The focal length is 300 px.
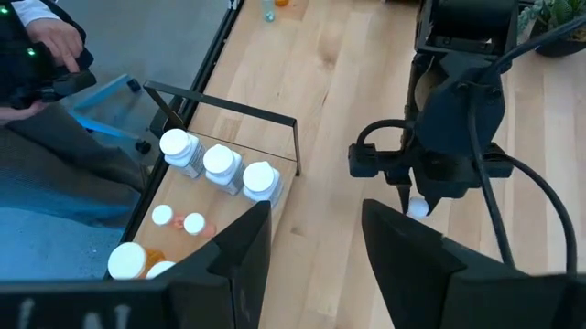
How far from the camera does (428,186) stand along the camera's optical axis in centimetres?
30.6

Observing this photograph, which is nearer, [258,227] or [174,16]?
[258,227]

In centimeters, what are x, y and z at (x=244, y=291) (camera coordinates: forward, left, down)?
(6.8, 1.1, 3.0)

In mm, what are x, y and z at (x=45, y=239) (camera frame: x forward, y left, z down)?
(1358, 1136, 352)

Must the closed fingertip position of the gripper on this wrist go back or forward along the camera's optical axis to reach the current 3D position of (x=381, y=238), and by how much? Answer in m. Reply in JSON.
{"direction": "back", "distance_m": 0.020}

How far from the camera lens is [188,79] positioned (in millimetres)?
1600

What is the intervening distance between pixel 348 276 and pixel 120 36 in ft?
6.408

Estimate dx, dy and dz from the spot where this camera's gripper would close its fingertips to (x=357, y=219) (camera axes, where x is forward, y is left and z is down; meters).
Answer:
(0.366, -0.093, 0.071)

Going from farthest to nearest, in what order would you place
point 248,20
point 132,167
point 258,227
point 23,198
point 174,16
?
point 174,16, point 132,167, point 23,198, point 248,20, point 258,227

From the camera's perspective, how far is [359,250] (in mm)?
458

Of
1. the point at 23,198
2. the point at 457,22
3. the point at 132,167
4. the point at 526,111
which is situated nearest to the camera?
the point at 457,22

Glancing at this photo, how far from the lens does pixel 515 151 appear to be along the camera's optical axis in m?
0.499

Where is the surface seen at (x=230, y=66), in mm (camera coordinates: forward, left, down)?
(605, 126, -198)

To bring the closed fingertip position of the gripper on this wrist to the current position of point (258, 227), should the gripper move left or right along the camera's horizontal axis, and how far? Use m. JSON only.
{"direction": "left", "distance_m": 0.020}

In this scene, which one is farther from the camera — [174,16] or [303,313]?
[174,16]

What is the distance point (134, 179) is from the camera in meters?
1.280

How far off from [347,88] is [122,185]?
3.422 feet

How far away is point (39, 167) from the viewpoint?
0.810 m

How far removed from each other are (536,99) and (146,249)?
68.7 cm

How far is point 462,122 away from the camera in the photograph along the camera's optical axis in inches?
9.35

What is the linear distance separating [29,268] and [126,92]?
935mm

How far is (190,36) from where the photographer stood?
172.0cm

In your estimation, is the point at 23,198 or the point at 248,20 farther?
the point at 23,198

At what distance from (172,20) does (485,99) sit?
1.955 metres

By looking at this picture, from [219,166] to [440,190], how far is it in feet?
0.851

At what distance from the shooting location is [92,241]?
133.7 centimetres

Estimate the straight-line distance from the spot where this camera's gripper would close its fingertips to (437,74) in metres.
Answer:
0.200
